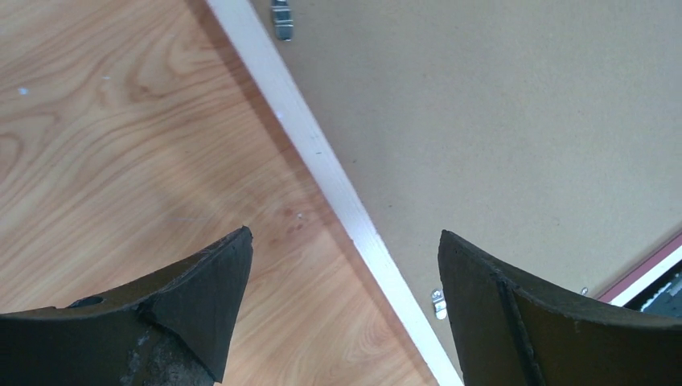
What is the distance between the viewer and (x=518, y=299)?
0.081 meters

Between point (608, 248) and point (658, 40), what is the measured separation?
0.165 meters

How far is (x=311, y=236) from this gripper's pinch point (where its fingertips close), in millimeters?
61

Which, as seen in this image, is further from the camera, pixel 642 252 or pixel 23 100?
pixel 642 252

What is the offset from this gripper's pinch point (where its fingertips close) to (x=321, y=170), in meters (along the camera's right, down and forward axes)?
(-0.012, -0.031, 0.029)

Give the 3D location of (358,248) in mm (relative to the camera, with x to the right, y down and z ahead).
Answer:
(6, 31, 201)

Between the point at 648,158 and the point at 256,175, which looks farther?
the point at 648,158

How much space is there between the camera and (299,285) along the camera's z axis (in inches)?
8.37

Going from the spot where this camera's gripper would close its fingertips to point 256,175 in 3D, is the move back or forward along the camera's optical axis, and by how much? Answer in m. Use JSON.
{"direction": "forward", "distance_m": 0.037}

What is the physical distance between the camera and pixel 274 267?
8.03 inches

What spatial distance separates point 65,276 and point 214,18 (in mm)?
145

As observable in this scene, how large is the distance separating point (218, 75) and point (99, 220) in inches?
3.60

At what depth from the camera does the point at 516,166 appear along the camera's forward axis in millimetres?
240

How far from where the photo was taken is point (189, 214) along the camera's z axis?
18.1 cm

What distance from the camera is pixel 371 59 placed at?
7.44 inches

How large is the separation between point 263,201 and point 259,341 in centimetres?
9.0

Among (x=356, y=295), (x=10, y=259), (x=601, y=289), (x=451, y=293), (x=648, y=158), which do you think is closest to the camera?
(x=451, y=293)

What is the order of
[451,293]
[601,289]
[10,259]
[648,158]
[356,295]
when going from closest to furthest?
1. [451,293]
2. [10,259]
3. [356,295]
4. [648,158]
5. [601,289]

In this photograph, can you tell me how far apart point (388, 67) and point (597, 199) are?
210 millimetres

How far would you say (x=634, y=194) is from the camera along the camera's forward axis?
28.7 cm

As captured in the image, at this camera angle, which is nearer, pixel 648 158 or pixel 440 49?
pixel 440 49

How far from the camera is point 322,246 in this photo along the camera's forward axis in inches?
8.29

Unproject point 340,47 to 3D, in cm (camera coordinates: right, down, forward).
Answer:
(-0.4, -7.8, 18.2)

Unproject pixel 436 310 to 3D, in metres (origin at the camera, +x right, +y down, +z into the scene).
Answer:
(0.063, 0.081, 0.245)

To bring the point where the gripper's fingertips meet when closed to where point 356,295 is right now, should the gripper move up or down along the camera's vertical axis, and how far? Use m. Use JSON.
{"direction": "down", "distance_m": 0.048}

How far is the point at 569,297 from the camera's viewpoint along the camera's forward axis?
0.081 m

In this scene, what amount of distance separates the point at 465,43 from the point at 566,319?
18.2cm
